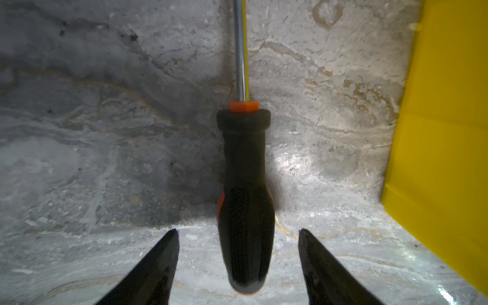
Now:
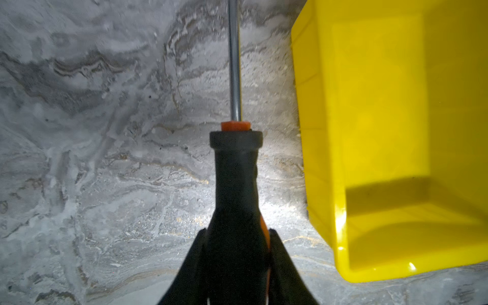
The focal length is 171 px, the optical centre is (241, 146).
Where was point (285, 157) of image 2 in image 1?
[368, 80]
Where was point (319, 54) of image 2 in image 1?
out of view
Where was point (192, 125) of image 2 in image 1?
out of view
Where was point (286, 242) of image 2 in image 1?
[332, 237]
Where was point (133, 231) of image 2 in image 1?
[43, 219]
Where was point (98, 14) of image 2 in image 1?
out of view
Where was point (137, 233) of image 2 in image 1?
[51, 222]
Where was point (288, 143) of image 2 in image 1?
[383, 46]
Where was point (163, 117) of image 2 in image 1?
out of view
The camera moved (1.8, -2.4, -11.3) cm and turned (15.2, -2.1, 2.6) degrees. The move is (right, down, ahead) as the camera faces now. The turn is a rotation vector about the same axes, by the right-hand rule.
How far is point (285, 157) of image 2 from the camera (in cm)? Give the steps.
In image 1: (368, 80)
Lens distortion: small
Corrected for the turn = (368, 80) rotated by (-15.2, 2.1, -2.6) degrees = (367, 122)
Disparity in x = 367 - 285 = 82 px
Pixels from centre = 367 - 241 = 126 px
Depth = (focal length × move right - pixels from centre × move ahead) / disparity = (171 × 1.8 - 126 × (-11.3)) / 82 = (307.8 - (-1423.8)) / 82 = 1731.6 / 82 = 21.1 cm
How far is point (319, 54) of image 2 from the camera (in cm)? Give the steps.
In image 1: out of view, so can't triangulate
Depth by eye ≈ 12.9 cm
